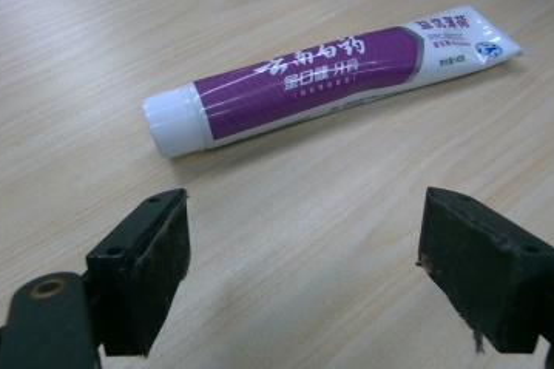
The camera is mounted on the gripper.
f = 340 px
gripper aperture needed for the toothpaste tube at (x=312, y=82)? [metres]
Around 0.030 m across.
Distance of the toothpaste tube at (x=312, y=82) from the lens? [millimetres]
Close to 147 mm.
